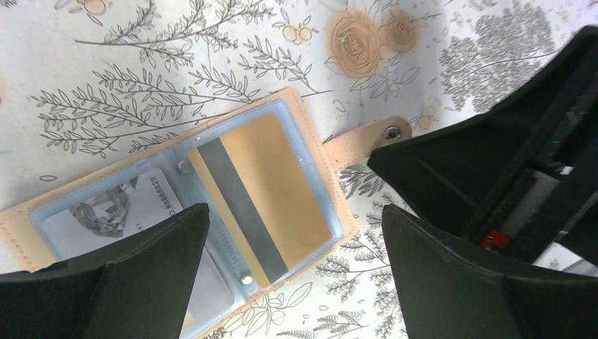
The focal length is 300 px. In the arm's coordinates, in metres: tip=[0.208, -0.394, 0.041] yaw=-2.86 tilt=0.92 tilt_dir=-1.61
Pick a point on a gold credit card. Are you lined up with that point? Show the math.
Gold credit card: at (245, 164)
Where the gripper would land if lowered straight down: (278, 204)
Offset right in the picture ≈ -0.019 m
Offset up in the picture ≈ 0.022 m
Picture right, in the arm's axes = (cos(yaw), sin(yaw)) = (cos(-2.86), sin(-2.86)) = (-0.961, -0.278)
Picture up, in the arm's axes = (-sin(yaw), cos(yaw)) = (0.278, -0.961)
Move = offset right · picture right + offset up · picture up = -0.019 · (-0.961, -0.278) + 0.022 · (0.278, -0.961) = (0.024, -0.016) m
Target = tip + move = (0.208, -0.394) + (0.024, -0.016) = (0.232, -0.410) m
Length of the move = √(0.024² + (-0.016)²) = 0.029 m
Lined up (within 0.02 m)? 0.029 ≥ 0.02, so no
